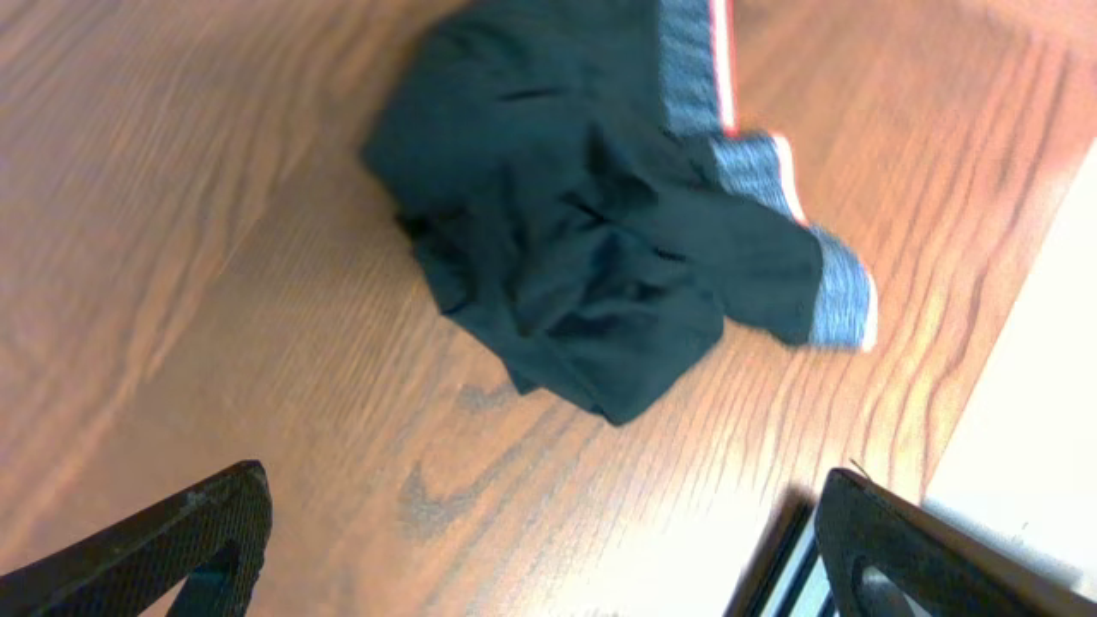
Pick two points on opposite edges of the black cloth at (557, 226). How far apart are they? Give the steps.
True span: about 17.4 cm
Edge pixels: (439, 305), (689, 138)
Span in the image = sqrt((689 - 439)^2 + (305 - 138)^2) = 301 px
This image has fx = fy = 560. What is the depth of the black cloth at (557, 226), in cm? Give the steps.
Distance from the camera = focal length * true span / span in the image = 560 * 17.4 / 301 = 32.4 cm
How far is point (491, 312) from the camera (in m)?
0.32
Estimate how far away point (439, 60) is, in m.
0.34
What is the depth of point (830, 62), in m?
0.37
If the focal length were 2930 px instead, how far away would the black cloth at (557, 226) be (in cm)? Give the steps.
Distance from the camera = focal length * true span / span in the image = 2930 * 17.4 / 301 = 169.4 cm
